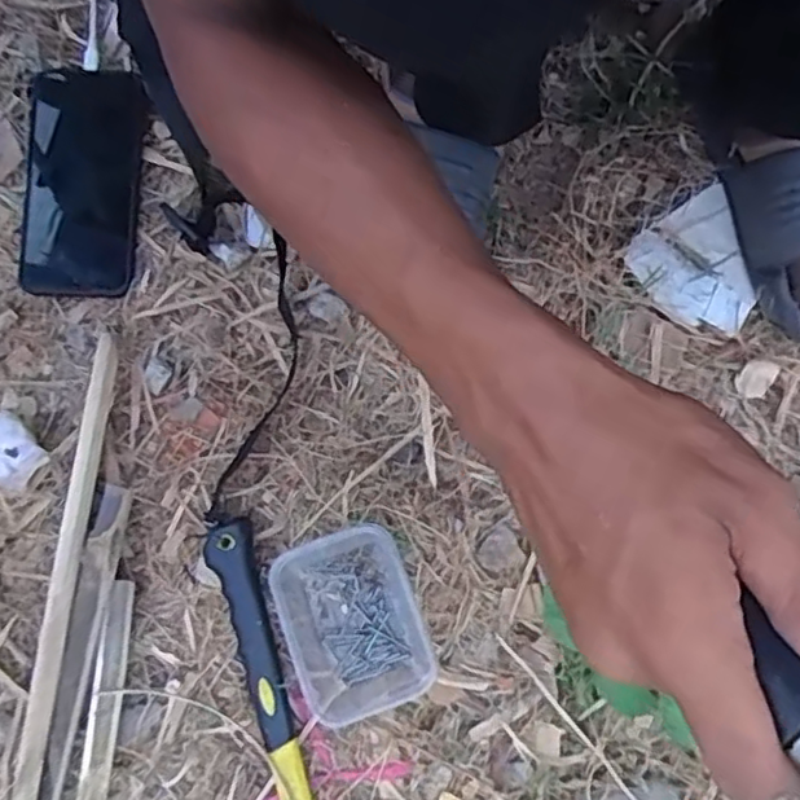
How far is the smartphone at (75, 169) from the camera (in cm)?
59.1
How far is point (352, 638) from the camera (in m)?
0.473
